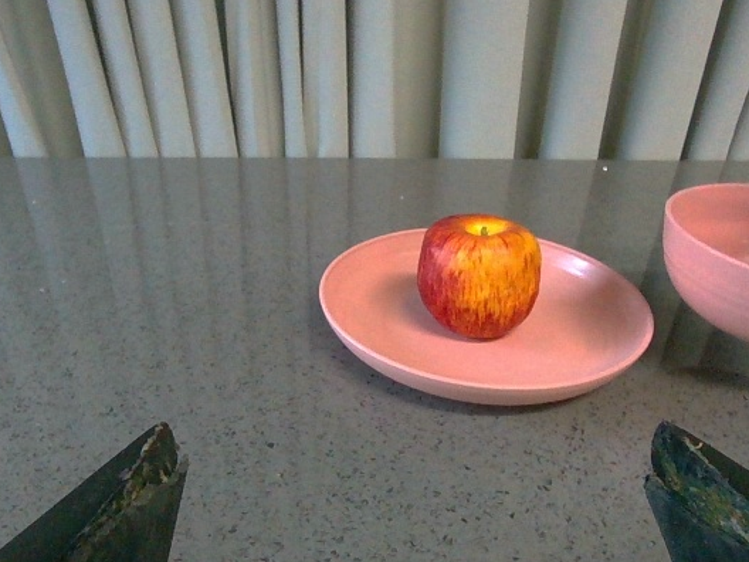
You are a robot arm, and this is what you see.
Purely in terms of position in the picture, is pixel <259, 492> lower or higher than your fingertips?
Lower
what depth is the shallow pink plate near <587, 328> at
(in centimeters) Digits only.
34.0
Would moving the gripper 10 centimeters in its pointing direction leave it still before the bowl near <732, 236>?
Yes
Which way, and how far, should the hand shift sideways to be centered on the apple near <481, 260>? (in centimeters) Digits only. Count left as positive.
-6.0
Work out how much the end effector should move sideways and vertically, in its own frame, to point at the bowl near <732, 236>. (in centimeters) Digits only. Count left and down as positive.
(-24.3, 7.3)
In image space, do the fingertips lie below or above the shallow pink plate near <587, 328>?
Below
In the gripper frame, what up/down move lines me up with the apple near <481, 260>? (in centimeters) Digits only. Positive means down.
5.8
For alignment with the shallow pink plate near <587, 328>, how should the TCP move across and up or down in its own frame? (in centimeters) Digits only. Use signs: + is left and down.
(-13.3, 10.9)
